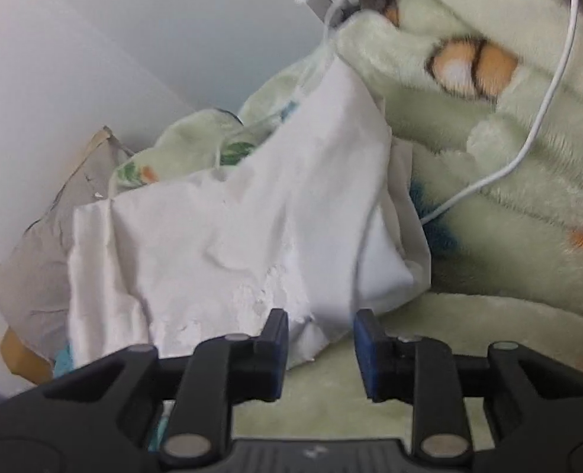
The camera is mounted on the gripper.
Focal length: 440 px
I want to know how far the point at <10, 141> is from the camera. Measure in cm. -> 118.3
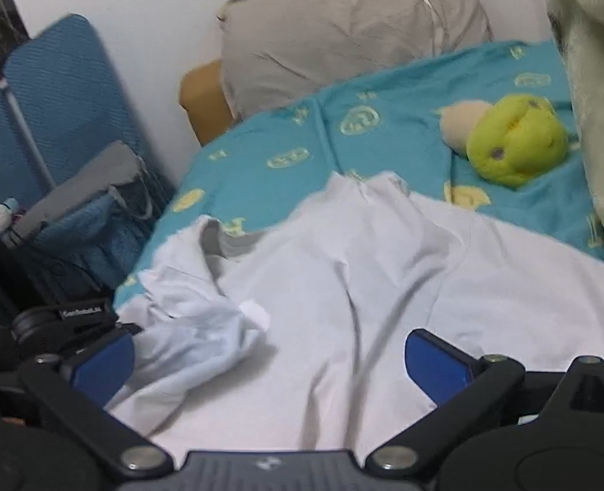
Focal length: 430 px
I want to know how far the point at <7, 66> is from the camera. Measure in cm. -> 110.9
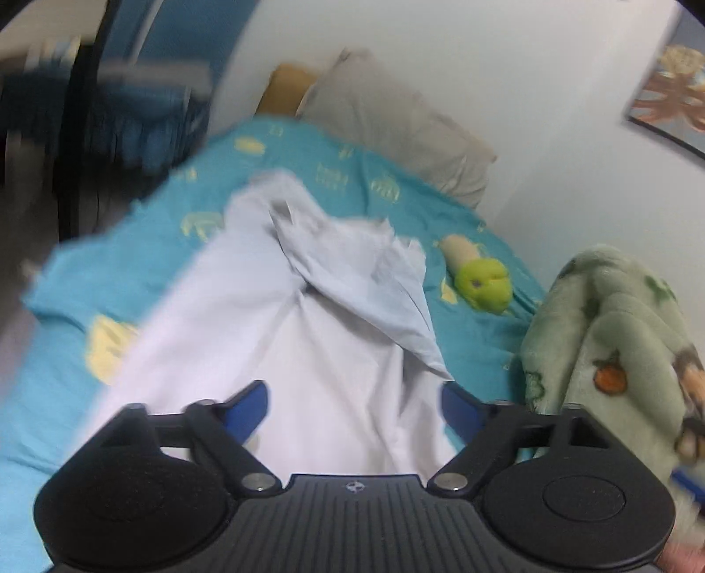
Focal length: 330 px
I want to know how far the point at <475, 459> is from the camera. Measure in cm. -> 6.7
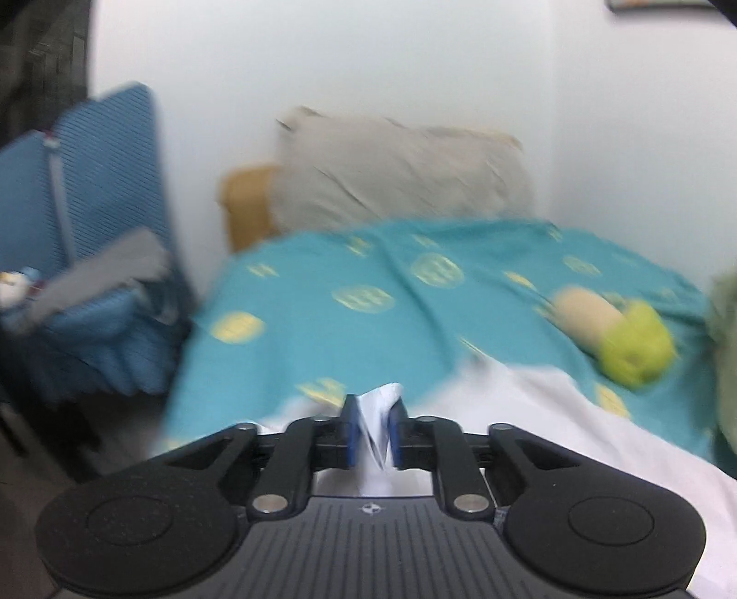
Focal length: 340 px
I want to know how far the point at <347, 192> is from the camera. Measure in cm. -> 74.3
